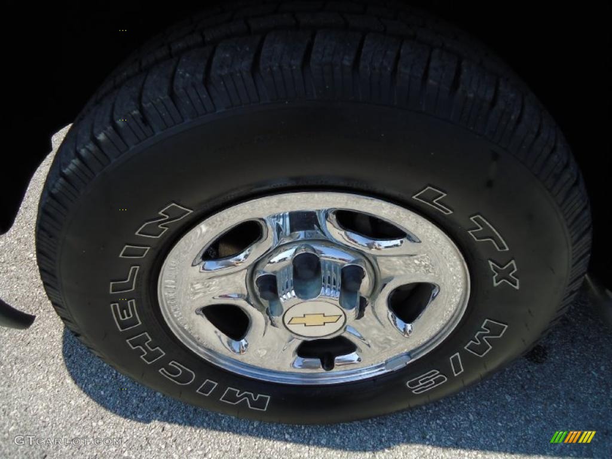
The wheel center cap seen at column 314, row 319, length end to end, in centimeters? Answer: 9 centimeters
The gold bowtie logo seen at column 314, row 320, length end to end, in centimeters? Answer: 8 centimeters
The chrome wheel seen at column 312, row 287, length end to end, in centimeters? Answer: 45 centimeters
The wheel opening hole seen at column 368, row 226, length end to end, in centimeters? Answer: 11 centimeters
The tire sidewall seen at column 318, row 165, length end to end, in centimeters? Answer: 67 centimeters
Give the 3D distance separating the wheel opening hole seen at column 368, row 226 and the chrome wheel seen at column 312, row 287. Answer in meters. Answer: 0.12 meters
